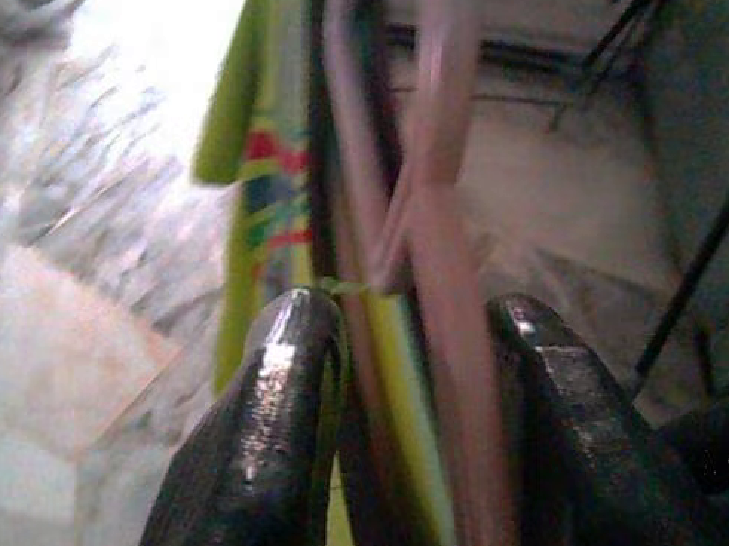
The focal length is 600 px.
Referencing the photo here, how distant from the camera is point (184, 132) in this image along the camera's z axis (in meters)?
1.14

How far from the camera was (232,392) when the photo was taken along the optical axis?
68 mm

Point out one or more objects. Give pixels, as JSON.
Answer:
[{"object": "hanger", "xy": [434, 211]}]

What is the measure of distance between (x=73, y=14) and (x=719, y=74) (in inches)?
50.22

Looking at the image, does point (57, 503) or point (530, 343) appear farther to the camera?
point (57, 503)

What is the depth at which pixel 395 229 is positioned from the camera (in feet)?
0.30

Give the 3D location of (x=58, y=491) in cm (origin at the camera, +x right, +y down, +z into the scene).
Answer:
(-38.7, 27.8, 75.1)

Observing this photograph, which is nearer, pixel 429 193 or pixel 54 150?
pixel 429 193

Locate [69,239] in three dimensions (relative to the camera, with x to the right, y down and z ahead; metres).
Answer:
(-0.478, -0.054, 0.965)

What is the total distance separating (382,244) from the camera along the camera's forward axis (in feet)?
0.33

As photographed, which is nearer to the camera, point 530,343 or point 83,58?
point 530,343

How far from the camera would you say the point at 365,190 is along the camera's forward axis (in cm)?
11.8

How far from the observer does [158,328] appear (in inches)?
35.36

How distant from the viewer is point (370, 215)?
113 millimetres

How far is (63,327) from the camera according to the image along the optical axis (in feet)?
2.88

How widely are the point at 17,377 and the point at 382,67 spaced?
86.7 cm

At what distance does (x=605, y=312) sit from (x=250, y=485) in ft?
3.40
